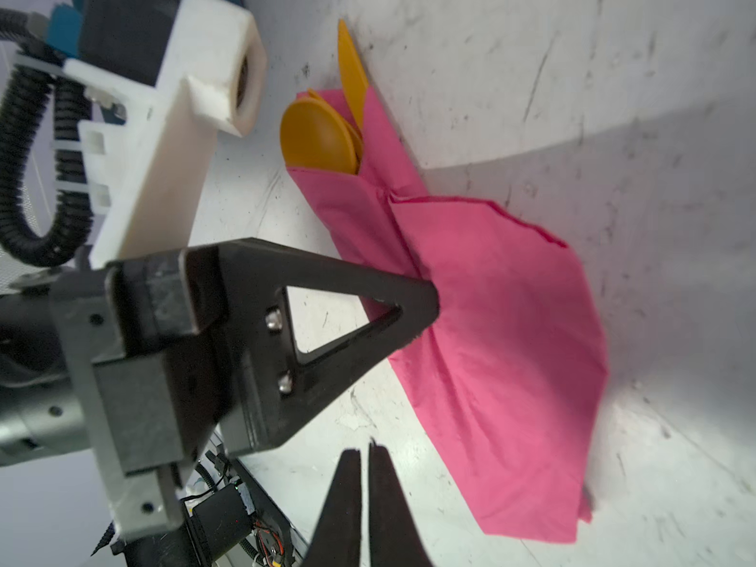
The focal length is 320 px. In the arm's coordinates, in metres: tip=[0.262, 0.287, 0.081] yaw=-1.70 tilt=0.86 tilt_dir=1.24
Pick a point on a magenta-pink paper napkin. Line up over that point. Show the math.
Magenta-pink paper napkin: pixel (502, 375)
Spot straight below the gripper: (463, 381)
Error right in the picture ≈ 0.014 m
Error up in the picture ≈ 0.009 m
Picture right, in the arm's axes = (cos(yaw), sin(yaw)) = (cos(-1.70), sin(-1.70)) = (-0.129, -0.992)
Picture up, in the arm's axes = (-sin(yaw), cos(yaw)) = (0.992, -0.129)
Move = error right × picture right + error up × picture up = 0.014 × (-0.129, -0.992) + 0.009 × (0.992, -0.129) = (0.007, -0.015) m
Target = tip + move = (0.262, 0.287) + (0.007, -0.015) = (0.269, 0.272) m
Length of the move = √(0.007² + (-0.015)²) = 0.017 m
Already lined up (within 0.02 m)? 0.017 < 0.02, so yes
